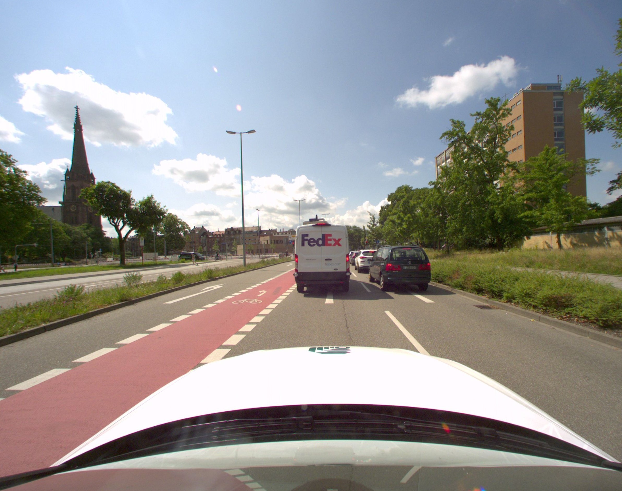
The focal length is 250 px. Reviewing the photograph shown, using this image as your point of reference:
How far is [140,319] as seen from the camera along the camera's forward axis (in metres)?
6.12

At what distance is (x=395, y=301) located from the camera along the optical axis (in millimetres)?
7403

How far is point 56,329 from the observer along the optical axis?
18.0 ft

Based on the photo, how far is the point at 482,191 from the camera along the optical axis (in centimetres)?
2761

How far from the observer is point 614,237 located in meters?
21.2

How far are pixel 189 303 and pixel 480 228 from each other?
25291 millimetres

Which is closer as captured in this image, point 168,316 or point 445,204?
point 168,316

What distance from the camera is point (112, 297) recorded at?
830cm

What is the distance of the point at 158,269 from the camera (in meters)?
29.9

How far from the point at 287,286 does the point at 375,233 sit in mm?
22120

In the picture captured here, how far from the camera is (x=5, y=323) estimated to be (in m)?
5.08

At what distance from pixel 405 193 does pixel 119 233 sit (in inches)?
1430

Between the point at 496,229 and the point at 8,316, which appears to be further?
the point at 496,229

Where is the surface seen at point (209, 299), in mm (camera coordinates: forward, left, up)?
(8547, 3338, -1778)

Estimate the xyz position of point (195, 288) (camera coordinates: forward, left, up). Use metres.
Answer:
(11.21, 4.97, -1.86)

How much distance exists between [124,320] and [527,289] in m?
9.54

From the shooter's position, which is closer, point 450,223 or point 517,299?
point 517,299

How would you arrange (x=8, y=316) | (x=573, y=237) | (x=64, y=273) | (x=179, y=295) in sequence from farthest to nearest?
(x=573, y=237) > (x=64, y=273) > (x=179, y=295) > (x=8, y=316)

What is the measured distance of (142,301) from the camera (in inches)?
325

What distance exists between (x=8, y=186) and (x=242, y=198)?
33.5 meters

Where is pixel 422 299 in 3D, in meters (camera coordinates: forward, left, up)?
(7.52, -3.45, -1.65)

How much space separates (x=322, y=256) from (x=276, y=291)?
256cm

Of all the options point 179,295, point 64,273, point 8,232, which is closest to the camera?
point 179,295
